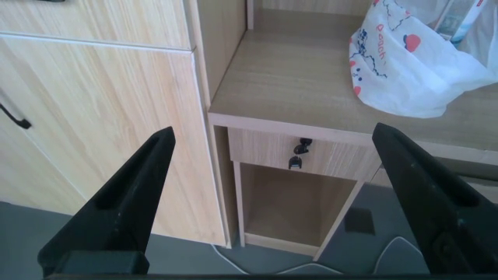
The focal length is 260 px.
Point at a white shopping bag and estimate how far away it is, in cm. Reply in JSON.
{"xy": [412, 73], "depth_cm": 38.4}
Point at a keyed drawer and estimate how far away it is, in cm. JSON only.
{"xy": [345, 160], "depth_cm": 49.6}
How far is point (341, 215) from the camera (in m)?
0.679
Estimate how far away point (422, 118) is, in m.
0.444
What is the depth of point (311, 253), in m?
0.968
